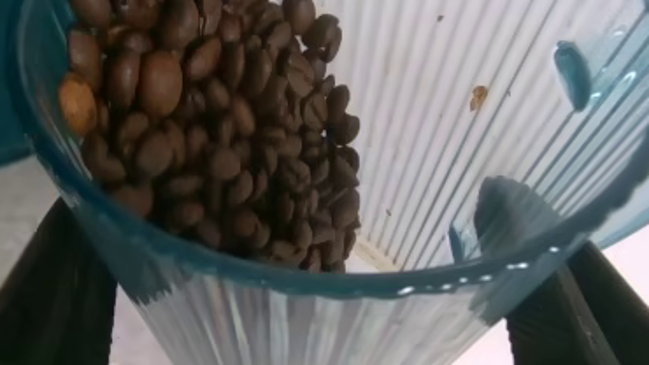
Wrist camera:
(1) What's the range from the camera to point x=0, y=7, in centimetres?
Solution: Estimated at 13.6 cm.
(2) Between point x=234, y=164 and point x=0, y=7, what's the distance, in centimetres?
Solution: Looks like 7.9 cm.
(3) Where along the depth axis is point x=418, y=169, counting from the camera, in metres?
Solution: 0.144 m, roughly.
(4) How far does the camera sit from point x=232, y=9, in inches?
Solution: 4.6 in, roughly.
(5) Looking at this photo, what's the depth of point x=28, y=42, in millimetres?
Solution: Estimated at 78 mm.
